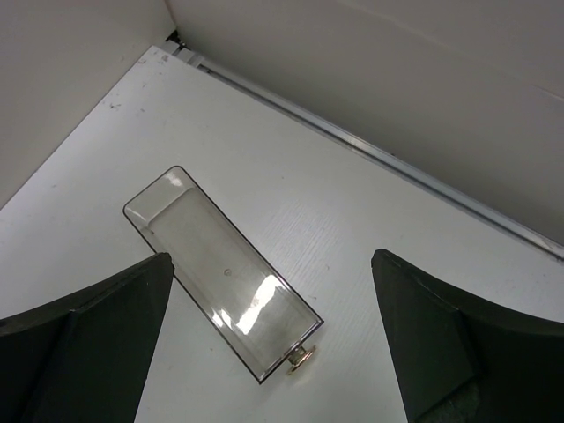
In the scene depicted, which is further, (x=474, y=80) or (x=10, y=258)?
(x=10, y=258)

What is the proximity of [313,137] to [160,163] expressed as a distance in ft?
0.646

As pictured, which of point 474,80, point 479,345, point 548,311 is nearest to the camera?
point 479,345

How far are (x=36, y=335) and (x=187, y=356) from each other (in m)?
0.331

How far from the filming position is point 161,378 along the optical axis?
1.194 ft

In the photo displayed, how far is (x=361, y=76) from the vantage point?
1.216 ft

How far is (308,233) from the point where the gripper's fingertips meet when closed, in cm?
25.9

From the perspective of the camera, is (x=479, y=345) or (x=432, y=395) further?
(x=432, y=395)

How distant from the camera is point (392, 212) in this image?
16.08 inches

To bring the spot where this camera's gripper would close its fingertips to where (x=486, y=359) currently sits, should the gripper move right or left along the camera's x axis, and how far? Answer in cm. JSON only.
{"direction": "right", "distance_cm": 4.4}

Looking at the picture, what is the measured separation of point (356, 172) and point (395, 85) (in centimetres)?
11.0

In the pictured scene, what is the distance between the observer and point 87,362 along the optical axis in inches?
3.39

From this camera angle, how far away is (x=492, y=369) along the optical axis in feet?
0.210

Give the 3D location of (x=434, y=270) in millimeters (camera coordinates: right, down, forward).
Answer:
(168, 63, 386)

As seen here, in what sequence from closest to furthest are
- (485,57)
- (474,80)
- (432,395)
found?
(432,395)
(485,57)
(474,80)

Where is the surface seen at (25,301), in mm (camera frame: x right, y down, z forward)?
(-297, 101, 395)

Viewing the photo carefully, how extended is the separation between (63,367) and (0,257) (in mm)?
444

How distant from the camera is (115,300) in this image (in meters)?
0.100

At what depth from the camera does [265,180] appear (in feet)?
1.407

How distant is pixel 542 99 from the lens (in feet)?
0.903

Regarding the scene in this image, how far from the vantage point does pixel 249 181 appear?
16.92 inches

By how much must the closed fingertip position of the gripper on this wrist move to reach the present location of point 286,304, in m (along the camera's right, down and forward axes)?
(0.009, 0.080, 0.232)

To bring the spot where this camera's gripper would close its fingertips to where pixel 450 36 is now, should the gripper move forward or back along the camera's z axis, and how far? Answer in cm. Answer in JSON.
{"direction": "forward", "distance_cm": 12.7}

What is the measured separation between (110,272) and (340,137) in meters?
0.324

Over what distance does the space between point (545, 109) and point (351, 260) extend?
22.4 cm

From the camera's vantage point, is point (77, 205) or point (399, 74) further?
point (77, 205)

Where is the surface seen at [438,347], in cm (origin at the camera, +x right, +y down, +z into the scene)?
(3.8, 3.3, 8.6)
